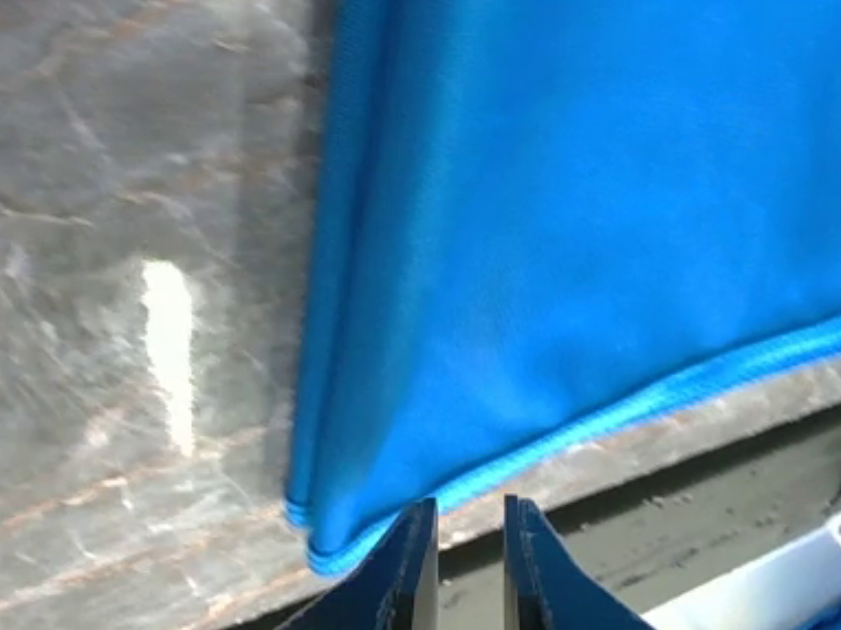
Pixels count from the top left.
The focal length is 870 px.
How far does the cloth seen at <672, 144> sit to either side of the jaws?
3.7 centimetres right.
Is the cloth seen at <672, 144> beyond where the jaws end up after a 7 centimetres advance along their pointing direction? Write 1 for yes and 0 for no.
0
